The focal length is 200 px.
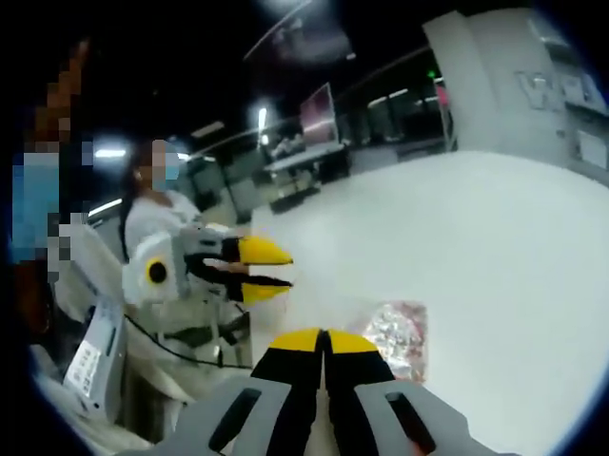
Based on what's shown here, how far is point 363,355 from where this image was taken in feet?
0.26

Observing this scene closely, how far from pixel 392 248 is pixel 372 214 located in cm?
14.4

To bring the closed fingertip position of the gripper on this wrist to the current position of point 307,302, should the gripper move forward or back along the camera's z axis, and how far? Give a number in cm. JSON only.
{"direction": "forward", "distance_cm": 10.0}

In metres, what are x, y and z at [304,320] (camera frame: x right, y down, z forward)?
(-0.013, 0.091, 0.203)

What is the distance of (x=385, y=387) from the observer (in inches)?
2.13

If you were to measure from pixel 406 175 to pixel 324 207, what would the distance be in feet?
1.12

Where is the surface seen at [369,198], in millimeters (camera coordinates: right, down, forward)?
(137, -100, 507)

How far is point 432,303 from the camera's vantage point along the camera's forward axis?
16.9 cm

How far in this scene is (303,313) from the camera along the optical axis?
21.4cm

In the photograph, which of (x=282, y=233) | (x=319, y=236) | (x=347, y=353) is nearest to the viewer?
(x=347, y=353)

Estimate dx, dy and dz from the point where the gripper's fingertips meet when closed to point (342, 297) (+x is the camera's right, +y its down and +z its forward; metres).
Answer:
(0.017, 0.014, 0.092)

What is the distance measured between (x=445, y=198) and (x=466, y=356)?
0.37 m

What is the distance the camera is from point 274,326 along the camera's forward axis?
205 mm

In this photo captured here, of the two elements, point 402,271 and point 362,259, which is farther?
point 362,259

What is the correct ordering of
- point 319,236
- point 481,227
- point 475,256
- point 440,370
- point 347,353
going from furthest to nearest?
1. point 319,236
2. point 481,227
3. point 475,256
4. point 440,370
5. point 347,353

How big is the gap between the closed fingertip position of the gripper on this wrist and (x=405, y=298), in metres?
0.10

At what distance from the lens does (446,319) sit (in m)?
0.15

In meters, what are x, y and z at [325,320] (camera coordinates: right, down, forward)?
(0.009, 0.087, 0.196)

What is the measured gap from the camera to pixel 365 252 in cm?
29.0

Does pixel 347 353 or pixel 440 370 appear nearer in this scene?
pixel 347 353

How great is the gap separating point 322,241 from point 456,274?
22.9 centimetres

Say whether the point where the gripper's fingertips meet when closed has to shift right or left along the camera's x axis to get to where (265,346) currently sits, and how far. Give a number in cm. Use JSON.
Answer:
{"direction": "left", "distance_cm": 6.3}

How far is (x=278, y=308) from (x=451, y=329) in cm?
19.1

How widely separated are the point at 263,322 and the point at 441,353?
188 mm

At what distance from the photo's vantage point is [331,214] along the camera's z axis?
1.552 feet

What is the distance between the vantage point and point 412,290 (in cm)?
19.5
